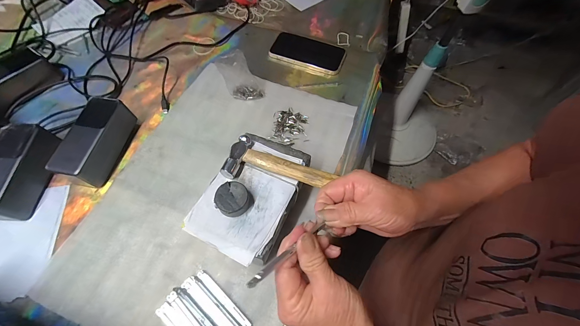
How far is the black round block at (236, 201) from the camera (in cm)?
30.8
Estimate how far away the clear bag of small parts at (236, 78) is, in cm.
44.6
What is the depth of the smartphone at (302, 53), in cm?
53.5
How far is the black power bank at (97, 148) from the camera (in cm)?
39.4
